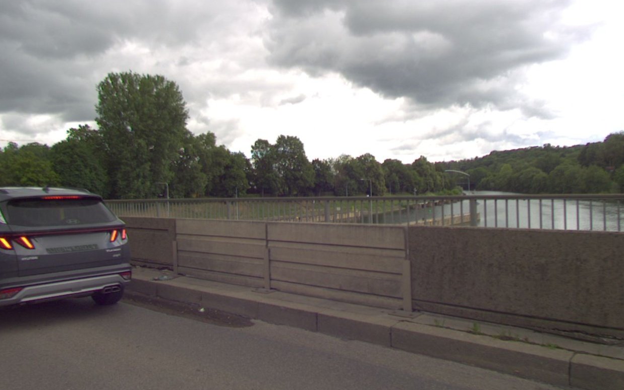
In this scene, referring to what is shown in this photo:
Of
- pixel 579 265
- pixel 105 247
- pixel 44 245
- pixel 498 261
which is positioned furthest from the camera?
pixel 105 247

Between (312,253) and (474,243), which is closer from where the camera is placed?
(474,243)

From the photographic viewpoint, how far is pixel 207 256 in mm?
7377

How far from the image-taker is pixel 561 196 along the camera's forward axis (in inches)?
224

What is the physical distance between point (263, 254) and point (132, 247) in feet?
5.62

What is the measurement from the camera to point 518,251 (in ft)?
14.5

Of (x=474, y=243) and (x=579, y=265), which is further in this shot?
(x=474, y=243)

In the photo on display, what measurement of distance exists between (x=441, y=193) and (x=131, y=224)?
3.81 metres

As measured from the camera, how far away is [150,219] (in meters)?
5.86

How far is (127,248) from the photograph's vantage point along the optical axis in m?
5.51

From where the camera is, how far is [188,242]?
7.67 meters

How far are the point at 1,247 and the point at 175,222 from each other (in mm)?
2930

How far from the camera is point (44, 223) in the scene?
4963 millimetres

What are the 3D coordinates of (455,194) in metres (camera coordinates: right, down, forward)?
(1.83, 0.00, 6.44)

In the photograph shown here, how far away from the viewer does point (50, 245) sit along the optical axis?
16.3ft

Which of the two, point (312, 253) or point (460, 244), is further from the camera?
point (312, 253)

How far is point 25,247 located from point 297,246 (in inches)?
114

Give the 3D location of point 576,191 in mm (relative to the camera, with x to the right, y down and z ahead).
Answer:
(2919, -42, 5543)

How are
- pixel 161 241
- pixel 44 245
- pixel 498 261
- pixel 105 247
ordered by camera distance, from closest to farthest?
pixel 498 261, pixel 44 245, pixel 105 247, pixel 161 241

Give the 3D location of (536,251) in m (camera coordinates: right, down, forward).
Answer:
(1.93, 0.47, 4.32)

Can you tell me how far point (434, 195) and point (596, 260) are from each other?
2.70 metres

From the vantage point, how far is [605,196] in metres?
5.37

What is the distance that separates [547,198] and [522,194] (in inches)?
10.4
